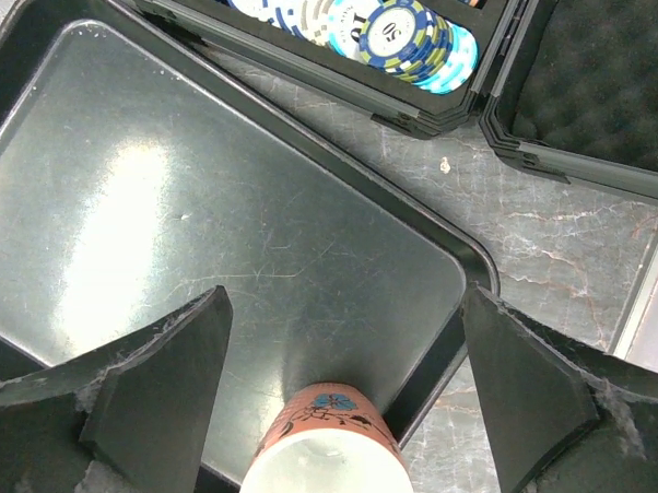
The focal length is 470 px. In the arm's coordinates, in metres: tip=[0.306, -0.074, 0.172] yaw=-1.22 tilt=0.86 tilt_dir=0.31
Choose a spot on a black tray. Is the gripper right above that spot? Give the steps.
Black tray: at (119, 187)
Going straight down, the gripper lands at: (338, 263)
Error right in the picture ≈ -0.142 m
Error up in the picture ≈ 0.051 m
Picture right, in the arm's axes = (cos(yaw), sin(yaw)) = (cos(-1.22), sin(-1.22)) = (0.344, -0.939)
Picture up, in the arm's axes = (-sin(yaw), cos(yaw)) = (0.939, 0.344)
Move = error right × picture right + error up × picture up = -0.142 × (0.344, -0.939) + 0.051 × (0.939, 0.344) = (-0.001, 0.151) m
Target = tip + move = (0.306, -0.074) + (-0.001, 0.151) = (0.305, 0.077) m
Distance to move = √((-0.001)² + 0.151²) = 0.151 m
Lined up (within 0.02 m)? 0.151 ≥ 0.02, so no
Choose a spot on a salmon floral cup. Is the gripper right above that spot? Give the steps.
Salmon floral cup: at (328, 460)
Going straight down, the gripper lands at: (338, 263)
Error right in the picture ≈ -0.007 m
Error up in the picture ≈ -0.091 m
Picture right, in the arm's axes = (cos(yaw), sin(yaw)) = (cos(-1.22), sin(-1.22)) = (0.344, -0.939)
Picture up, in the arm's axes = (-sin(yaw), cos(yaw)) = (0.939, 0.344)
Move = error right × picture right + error up × picture up = -0.007 × (0.344, -0.939) + (-0.091) × (0.939, 0.344) = (-0.088, -0.025) m
Target = tip + move = (0.306, -0.074) + (-0.088, -0.025) = (0.218, -0.099) m
Distance to move = √((-0.088)² + (-0.025)²) = 0.091 m
Lined up (within 0.02 m)? 0.091 ≥ 0.02, so no
